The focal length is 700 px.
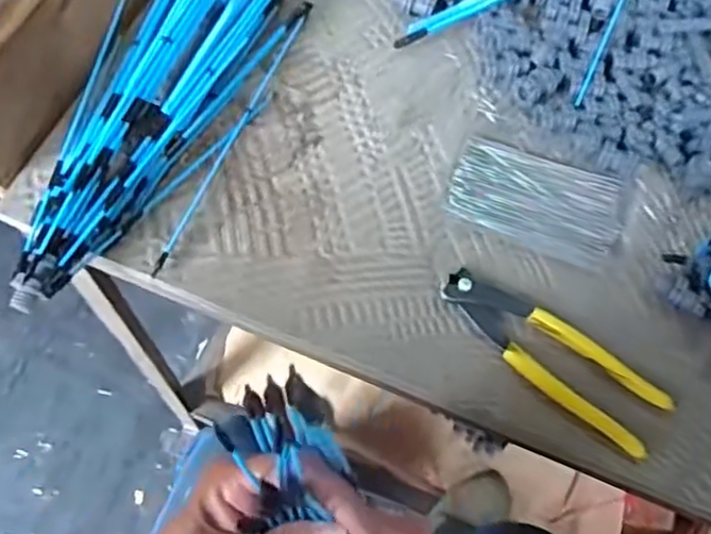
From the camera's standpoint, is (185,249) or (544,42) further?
(544,42)

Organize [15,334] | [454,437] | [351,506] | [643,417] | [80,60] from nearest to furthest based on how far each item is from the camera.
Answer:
[351,506]
[643,417]
[80,60]
[454,437]
[15,334]

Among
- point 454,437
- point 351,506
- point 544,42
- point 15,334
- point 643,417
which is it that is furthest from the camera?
point 15,334

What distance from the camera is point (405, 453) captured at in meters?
1.032

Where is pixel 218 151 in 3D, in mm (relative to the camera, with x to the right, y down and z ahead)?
(-100, -84, 511)

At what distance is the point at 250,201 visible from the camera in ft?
1.644

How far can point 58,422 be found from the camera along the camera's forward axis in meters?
1.144

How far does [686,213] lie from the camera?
0.527 meters

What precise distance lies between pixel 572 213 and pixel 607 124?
7.7cm

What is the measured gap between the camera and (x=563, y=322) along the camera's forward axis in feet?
1.573

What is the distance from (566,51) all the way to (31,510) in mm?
1038

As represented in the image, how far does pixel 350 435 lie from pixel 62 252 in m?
0.685

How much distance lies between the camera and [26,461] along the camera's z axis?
111.6cm

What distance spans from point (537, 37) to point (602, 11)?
62mm

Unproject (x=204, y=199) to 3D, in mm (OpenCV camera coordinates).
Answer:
(-107, -48, 497)

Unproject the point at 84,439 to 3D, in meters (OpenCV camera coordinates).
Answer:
(-0.439, 0.280, 1.138)

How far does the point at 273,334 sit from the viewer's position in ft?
1.545

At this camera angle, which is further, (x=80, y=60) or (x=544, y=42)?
(x=544, y=42)

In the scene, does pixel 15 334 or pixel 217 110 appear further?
pixel 15 334

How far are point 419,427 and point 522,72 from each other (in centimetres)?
59.7

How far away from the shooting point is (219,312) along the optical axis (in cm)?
47.1

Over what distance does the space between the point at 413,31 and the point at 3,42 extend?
29.5 cm

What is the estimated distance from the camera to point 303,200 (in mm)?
505
